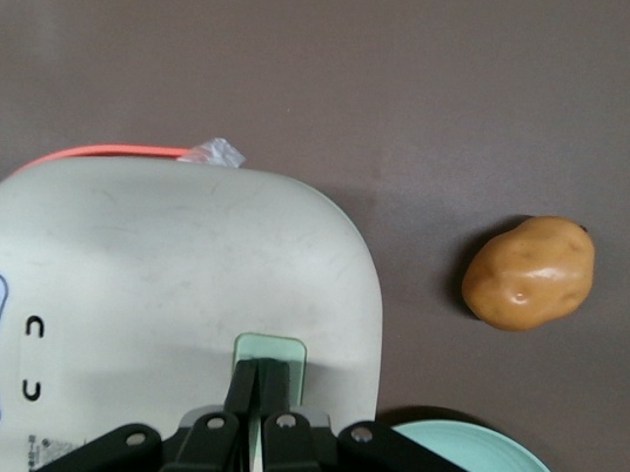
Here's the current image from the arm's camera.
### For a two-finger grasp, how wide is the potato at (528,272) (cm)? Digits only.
8.8

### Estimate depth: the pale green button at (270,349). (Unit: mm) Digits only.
167

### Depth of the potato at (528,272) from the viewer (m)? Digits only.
0.284

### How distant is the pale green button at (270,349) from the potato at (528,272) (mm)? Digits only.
196

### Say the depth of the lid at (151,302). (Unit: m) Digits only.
0.170

